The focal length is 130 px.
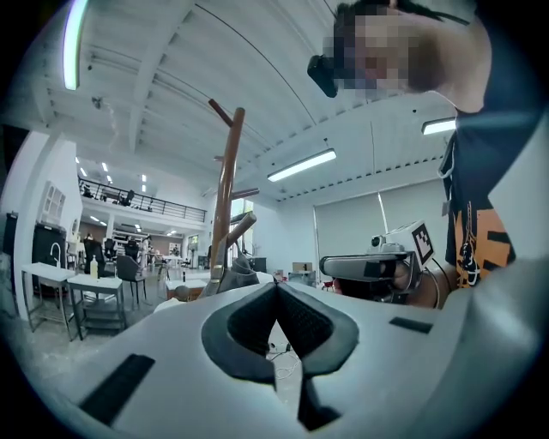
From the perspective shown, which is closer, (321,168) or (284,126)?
(284,126)

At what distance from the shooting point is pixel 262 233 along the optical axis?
4.49 metres

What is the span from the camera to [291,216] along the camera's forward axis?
3.91 meters

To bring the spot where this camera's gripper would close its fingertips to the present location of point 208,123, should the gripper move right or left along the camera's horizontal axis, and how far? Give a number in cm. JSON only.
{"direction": "left", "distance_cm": 94.8}

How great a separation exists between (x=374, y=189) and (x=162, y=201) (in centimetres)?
769.9

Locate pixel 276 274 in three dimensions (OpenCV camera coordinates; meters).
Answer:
(0.016, 1.673, 3.667)

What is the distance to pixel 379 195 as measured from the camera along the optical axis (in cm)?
267.8

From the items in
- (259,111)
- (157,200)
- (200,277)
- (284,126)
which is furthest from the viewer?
(157,200)

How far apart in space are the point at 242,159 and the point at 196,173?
1000 mm

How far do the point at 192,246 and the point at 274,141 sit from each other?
18.185ft

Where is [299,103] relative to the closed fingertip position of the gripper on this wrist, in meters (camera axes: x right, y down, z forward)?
(0.277, -1.445, 1.132)

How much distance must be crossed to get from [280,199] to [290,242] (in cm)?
139.2

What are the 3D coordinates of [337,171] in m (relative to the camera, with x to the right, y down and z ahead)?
(1.361, -1.058, 2.624)

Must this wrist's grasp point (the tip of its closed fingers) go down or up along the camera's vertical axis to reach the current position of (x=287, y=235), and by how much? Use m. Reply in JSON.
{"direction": "down", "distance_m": 0.457}

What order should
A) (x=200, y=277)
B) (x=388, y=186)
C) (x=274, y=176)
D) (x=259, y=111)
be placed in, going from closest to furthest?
(x=259, y=111), (x=274, y=176), (x=388, y=186), (x=200, y=277)

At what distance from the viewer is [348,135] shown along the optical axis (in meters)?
1.66

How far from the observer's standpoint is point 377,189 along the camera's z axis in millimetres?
2608

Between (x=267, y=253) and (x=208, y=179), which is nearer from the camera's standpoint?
(x=208, y=179)

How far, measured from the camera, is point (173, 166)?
196.0 centimetres

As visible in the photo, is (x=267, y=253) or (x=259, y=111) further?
(x=267, y=253)

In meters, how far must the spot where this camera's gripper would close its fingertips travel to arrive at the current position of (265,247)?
4.37

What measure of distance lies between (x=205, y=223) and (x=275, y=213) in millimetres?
3630

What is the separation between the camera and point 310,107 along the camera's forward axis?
1.29m

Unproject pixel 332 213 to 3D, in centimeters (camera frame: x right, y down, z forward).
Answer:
(150.5, -12.7, 330.4)

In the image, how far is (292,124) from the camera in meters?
1.57

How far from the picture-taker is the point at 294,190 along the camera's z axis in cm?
359.1

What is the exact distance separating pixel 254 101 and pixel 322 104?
0.82 m
